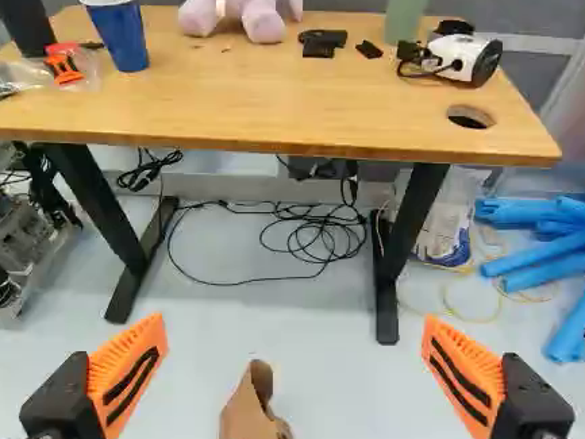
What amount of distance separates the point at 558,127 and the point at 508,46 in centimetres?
36.5

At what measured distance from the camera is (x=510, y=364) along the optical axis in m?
0.126

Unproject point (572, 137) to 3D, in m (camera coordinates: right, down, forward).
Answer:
(0.958, -0.280, 1.135)

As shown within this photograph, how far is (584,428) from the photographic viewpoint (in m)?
0.822

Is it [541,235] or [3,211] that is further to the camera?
[541,235]

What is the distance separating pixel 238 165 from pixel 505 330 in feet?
3.643

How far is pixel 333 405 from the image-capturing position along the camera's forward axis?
2.816ft

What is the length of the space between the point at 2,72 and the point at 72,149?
0.625 feet

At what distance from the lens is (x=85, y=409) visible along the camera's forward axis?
0.107 metres

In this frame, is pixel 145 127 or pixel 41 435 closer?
pixel 41 435

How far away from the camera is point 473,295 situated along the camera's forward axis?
111.3cm

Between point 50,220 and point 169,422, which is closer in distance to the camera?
point 169,422

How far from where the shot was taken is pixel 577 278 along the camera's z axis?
45.91 inches

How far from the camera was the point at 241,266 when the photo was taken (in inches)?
46.78

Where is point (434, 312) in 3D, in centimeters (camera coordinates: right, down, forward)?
(47.7, 31.6, 106.3)

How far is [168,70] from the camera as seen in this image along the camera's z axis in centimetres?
66.5
